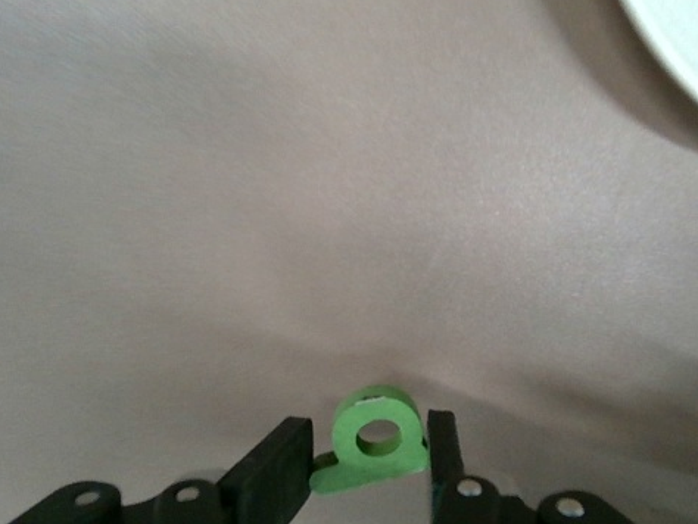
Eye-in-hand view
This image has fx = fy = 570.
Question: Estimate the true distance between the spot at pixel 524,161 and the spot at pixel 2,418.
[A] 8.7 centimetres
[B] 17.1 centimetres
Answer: B

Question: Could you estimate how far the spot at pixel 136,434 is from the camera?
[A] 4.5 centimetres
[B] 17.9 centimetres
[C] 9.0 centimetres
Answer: B

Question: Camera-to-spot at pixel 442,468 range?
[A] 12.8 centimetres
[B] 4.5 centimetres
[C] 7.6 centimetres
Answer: A

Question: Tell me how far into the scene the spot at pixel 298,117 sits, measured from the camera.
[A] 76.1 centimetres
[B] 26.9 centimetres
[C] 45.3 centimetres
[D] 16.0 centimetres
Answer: D

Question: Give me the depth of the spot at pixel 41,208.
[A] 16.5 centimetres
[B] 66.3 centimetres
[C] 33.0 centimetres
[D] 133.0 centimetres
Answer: A

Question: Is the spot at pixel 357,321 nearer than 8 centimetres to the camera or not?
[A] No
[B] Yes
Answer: A

